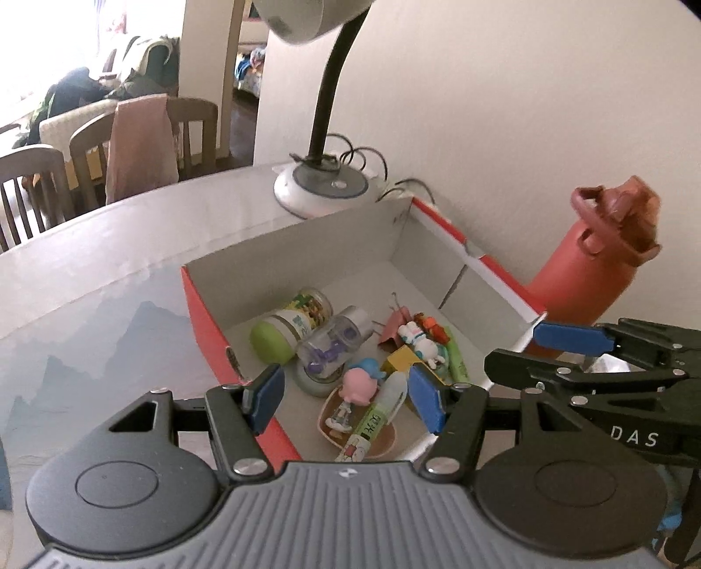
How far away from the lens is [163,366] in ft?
0.903

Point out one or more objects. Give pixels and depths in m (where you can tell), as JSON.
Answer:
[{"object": "clear bottle", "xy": [330, 344]}, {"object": "blue whale", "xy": [369, 367], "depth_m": 0.269}, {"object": "green-capped jar", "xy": [288, 325], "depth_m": 0.286}, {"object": "white rabbit toy", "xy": [423, 342], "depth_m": 0.314}, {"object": "tall red water bottle", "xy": [587, 271]}]

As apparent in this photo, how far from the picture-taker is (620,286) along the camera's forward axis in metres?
0.249

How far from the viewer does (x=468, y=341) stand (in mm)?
372

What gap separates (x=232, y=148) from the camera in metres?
2.124

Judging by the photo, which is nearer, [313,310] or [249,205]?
[313,310]

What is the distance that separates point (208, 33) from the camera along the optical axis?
4.137 ft

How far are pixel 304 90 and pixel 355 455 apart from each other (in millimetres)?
847

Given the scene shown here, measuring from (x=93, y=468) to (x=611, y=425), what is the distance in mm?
157

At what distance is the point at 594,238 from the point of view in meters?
0.239

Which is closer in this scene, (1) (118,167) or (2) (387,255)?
(2) (387,255)

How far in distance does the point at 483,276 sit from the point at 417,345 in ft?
0.336

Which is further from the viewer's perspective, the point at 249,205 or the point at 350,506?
the point at 249,205

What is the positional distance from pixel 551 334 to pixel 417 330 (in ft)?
0.539

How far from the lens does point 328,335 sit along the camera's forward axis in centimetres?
28.9

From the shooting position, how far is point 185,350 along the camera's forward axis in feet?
0.962

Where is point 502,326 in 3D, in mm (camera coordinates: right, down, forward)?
(169, 38, 327)

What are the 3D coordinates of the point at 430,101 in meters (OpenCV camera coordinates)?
(0.155, -0.351, 0.520)
